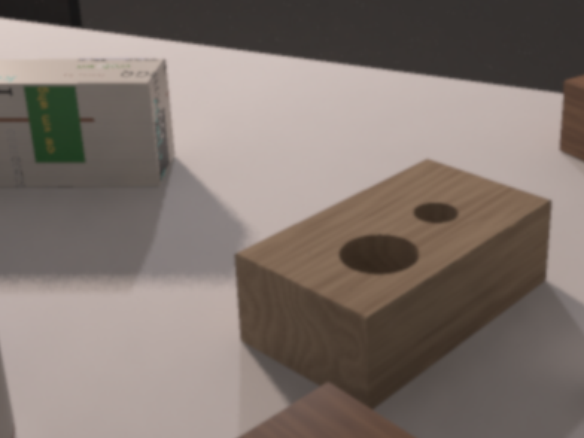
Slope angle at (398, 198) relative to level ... 0°
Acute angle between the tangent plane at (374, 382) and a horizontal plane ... 90°
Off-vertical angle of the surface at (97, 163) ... 0°
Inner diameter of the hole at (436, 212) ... 1.6 centimeters
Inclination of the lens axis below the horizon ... 27°
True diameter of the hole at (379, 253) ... 2.6 centimeters
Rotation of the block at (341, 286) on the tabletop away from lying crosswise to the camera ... 44°
